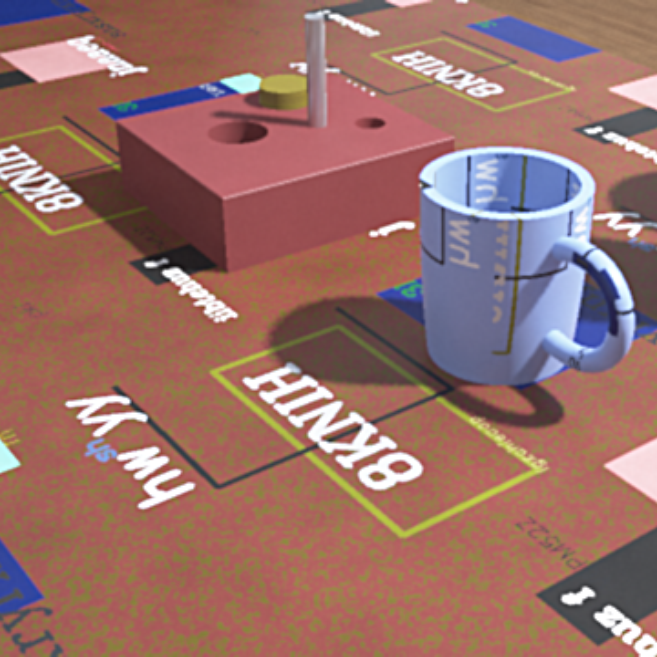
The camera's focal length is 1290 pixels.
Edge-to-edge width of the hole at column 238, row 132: 0.032 meters
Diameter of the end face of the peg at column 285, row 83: 0.029 meters
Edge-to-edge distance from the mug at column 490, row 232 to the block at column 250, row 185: 0.093 meters
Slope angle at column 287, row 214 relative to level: 90°
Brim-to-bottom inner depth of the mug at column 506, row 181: 0.074 meters
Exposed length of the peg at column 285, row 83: 0.010 meters
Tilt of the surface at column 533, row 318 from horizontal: 86°
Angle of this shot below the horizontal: 30°
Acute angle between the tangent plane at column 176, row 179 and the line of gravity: 1°
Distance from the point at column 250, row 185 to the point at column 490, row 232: 0.162 meters
